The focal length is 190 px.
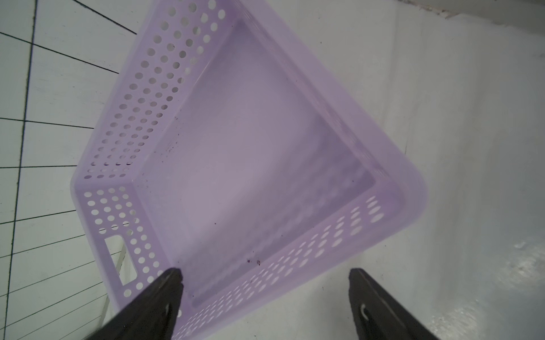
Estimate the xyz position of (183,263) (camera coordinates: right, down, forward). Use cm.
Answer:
(-12.6, 13.5, 29.4)

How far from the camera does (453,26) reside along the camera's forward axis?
14.4 cm

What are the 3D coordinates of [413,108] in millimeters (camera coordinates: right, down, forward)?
(123, -48, 157)

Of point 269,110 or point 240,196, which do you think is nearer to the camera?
point 269,110

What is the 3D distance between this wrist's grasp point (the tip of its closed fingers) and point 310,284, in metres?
0.14

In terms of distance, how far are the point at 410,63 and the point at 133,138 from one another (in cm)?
33.2

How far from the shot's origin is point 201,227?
0.27 m

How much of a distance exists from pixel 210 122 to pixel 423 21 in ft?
0.76

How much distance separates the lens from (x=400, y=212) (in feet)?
0.33

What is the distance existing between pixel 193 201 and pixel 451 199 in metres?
0.28

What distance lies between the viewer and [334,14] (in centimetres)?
18.0

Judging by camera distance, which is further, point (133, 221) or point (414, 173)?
point (133, 221)

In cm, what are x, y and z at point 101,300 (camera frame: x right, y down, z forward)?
(-39.2, 29.3, 45.7)

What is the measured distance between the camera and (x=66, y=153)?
0.25 m

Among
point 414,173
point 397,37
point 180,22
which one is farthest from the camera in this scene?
point 180,22

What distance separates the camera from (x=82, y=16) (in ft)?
0.65

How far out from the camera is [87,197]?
0.28 m

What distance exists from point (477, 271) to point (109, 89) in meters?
0.42

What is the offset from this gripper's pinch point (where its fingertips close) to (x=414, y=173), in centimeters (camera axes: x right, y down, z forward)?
(7.6, -4.9, 0.2)

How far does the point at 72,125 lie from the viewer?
0.795 ft

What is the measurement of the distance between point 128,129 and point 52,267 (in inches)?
11.22

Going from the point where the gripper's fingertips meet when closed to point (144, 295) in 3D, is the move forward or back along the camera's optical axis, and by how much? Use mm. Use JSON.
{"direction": "back", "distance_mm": 22}

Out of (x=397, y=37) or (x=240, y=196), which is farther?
(x=240, y=196)

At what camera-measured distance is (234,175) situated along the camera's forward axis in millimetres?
242

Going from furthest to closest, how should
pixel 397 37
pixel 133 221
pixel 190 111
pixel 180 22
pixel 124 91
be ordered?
pixel 133 221, pixel 190 111, pixel 124 91, pixel 180 22, pixel 397 37

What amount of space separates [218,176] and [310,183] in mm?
122

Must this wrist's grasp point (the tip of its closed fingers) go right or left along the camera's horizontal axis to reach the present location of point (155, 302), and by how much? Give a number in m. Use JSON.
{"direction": "left", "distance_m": 0.042}
